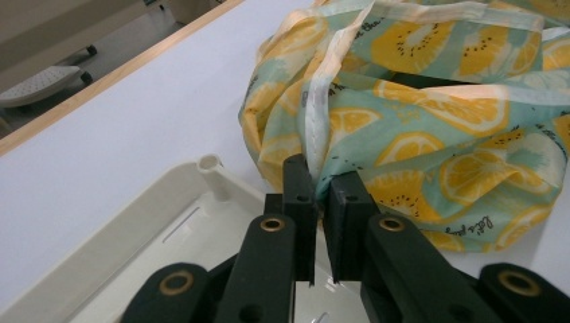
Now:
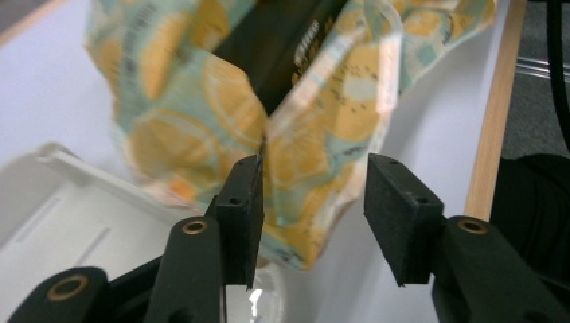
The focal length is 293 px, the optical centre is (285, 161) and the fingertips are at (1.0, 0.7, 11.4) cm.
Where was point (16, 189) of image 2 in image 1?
[172, 192]
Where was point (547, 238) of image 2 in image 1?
out of view
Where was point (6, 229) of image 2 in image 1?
[155, 227]
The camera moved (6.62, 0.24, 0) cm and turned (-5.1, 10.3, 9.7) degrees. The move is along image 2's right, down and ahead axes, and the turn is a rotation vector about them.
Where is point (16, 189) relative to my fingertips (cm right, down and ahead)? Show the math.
In image 1: (172, 192)
Lens distortion: small
Without the rotation = (172, 192) rotated by (5.1, -10.3, -9.7) degrees = (113, 192)
Parallax in x = 113 - 16 = 97 px
Pixels from centre = 113 - 285 = -172 px
Depth = (focal length · move right - pixels from centre · move ahead) / parallax = (293 · 6.62 - (-172) · 0) / 97 = (1939.66 - 0) / 97 = 1939.66 / 97 = 20.0 cm
Right of the camera ≈ -18.6 cm
Down from the camera ≈ 1.9 cm
Offset = (right, down, depth) - fingertips = (-18.6, 1.9, 20.0) - (1.0, 0.7, 11.4) = (-19.6, 1.2, 8.6) cm
Is that point where the fingertips would close? no
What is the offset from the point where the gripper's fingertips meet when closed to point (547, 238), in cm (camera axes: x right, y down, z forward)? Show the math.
In image 1: out of view, so can't triangulate
Estimated depth ≈ 22.1 cm
Right of the camera ≈ 20.0 cm
Down from the camera ≈ 5.9 cm
Offset = (right, down, depth) - fingertips = (20.0, 5.9, 22.1) - (1.0, 0.7, 11.4) = (19.0, 5.2, 10.7) cm
Is that point where the fingertips would close? no
